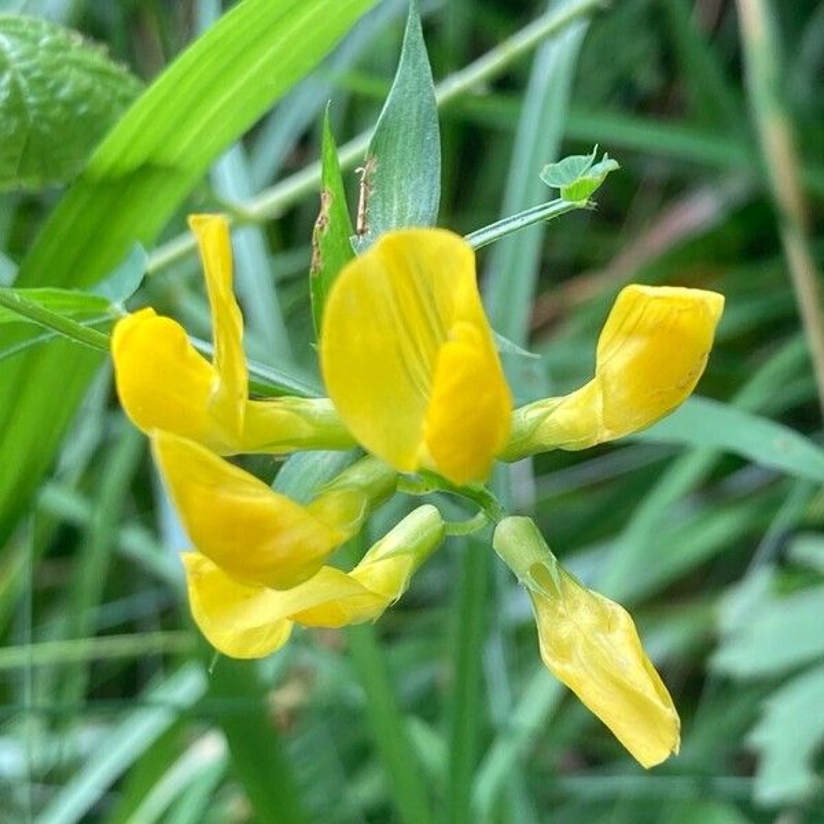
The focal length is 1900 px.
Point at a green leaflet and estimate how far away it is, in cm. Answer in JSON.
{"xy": [328, 227], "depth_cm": 12.4}
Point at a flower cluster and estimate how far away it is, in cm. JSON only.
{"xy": [405, 430], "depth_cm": 11.2}
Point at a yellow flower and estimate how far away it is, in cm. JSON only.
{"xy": [309, 599], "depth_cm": 11.7}
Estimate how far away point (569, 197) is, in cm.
12.1
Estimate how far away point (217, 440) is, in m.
0.122
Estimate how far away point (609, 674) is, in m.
0.121
